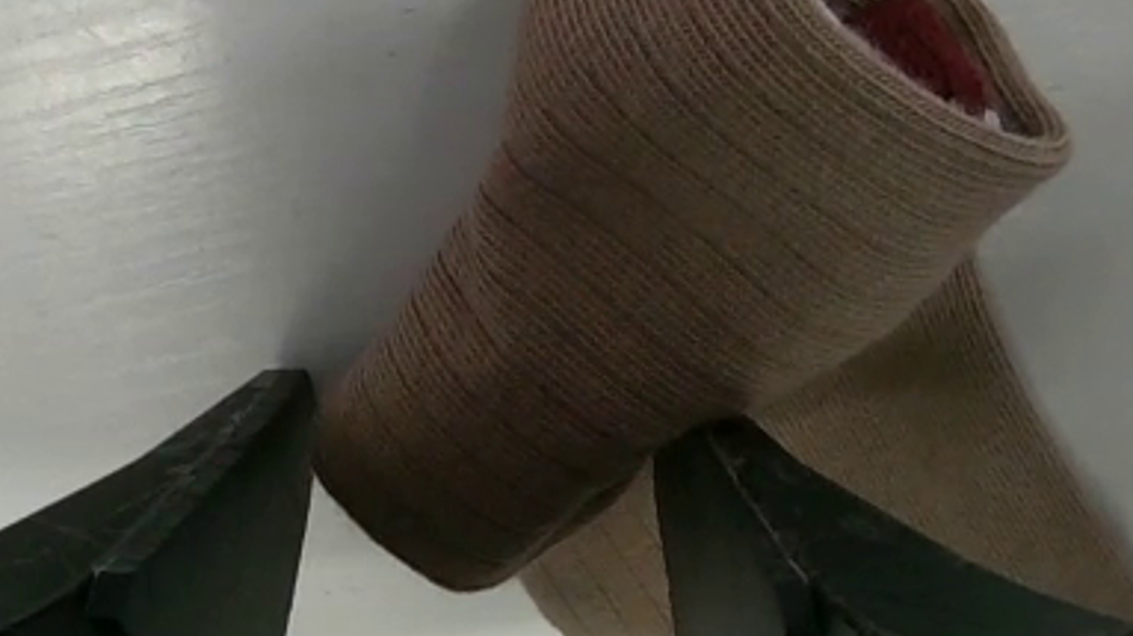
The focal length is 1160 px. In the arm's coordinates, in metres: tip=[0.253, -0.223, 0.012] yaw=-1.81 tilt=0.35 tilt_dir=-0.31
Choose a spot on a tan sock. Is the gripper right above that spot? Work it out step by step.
Tan sock: pixel (723, 199)
Spot straight below the gripper: (477, 394)
Offset right in the image ~ 0.024 m
Offset up in the image ~ 0.041 m
Image right, in the arm's axes = (cos(yaw), sin(yaw)) = (cos(-1.81), sin(-1.81)) = (-0.237, -0.972)
Image up, in the arm's axes = (-sin(yaw), cos(yaw)) = (0.972, -0.237)
Move = offset right * image right + offset up * image up = 0.024 * (-0.237, -0.972) + 0.041 * (0.972, -0.237) = (0.034, -0.033) m
Target = tip + move = (0.253, -0.223) + (0.034, -0.033) = (0.287, -0.256) m
Distance to move = sqrt(0.034**2 + (-0.033)**2) = 0.047 m
Lined up (within 0.02 m)? 0.047 >= 0.02, so no
